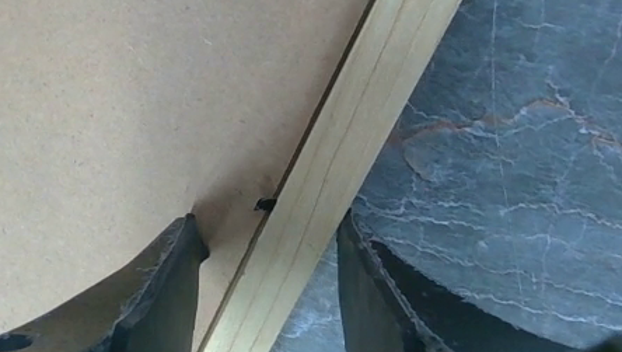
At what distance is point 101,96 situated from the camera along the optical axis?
14.3 centimetres

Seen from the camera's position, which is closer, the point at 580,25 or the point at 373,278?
the point at 373,278

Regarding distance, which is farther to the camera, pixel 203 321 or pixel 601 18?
pixel 203 321

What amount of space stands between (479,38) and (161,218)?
0.289ft

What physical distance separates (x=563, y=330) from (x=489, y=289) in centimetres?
2.2

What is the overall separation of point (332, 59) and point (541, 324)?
88mm

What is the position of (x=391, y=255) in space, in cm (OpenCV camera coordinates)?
(1.5, 1.5, 11.5)

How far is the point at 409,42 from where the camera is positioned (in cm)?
13.2

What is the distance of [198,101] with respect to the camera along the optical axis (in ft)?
0.465

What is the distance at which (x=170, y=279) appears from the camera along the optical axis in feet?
0.334

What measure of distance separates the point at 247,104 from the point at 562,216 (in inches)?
3.16

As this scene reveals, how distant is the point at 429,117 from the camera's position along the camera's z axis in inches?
5.67

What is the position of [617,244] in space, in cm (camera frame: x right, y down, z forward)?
(7.4, 1.6, 15.1)

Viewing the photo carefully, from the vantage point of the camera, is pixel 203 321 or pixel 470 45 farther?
pixel 203 321

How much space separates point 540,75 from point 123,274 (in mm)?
99

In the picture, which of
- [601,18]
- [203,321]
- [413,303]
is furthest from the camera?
[203,321]

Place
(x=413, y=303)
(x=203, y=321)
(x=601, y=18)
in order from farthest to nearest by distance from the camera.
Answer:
(x=203, y=321) → (x=601, y=18) → (x=413, y=303)

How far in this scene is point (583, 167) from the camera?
145 millimetres

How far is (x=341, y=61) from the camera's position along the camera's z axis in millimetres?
136

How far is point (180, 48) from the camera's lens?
0.137 meters

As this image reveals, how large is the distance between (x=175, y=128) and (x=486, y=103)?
0.073 meters

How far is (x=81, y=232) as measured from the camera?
157 millimetres

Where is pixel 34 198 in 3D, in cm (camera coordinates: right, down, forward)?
(-7.3, 0.6, 15.5)
